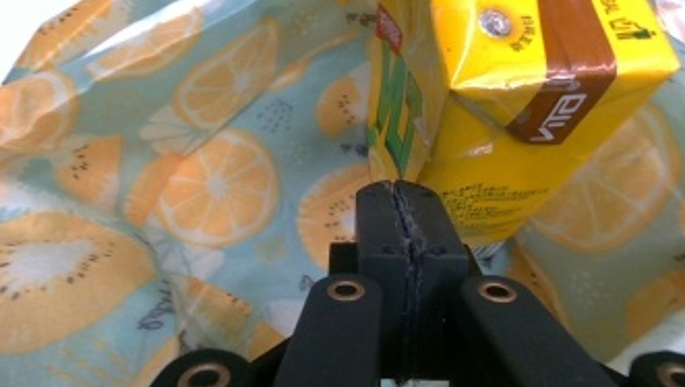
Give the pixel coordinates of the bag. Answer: 123,199
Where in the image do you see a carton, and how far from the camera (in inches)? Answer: 516,56, 3 inches
